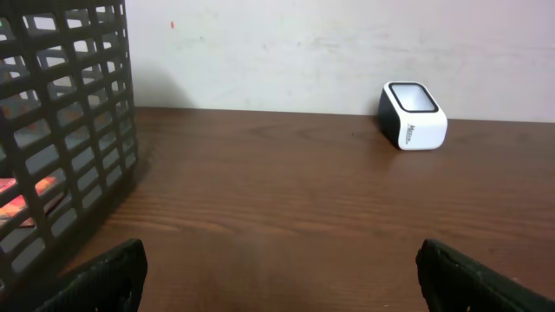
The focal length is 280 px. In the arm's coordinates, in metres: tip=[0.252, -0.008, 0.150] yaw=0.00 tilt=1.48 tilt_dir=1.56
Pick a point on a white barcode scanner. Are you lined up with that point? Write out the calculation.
White barcode scanner: pixel (411, 116)
Going straight down, the gripper lands: below the image
Error right in the image ~ 0.226 m
Error up in the image ~ 0.369 m
Image right, in the arm's axes = (cos(yaw), sin(yaw)) = (cos(0.00), sin(0.00)) = (1.000, 0.000)
Image up, in the arm's axes = (-sin(yaw), cos(yaw)) = (0.000, 1.000)
Move = error right * image right + error up * image up = 0.226 * (1.000, 0.000) + 0.369 * (0.000, 1.000) = (0.226, 0.369) m
Target = tip + move = (0.252, -0.008) + (0.226, 0.369) = (0.478, 0.361) m
Length of the move = sqrt(0.226**2 + 0.369**2) = 0.433 m
Lined up (within 0.02 m)? 0.433 >= 0.02, so no
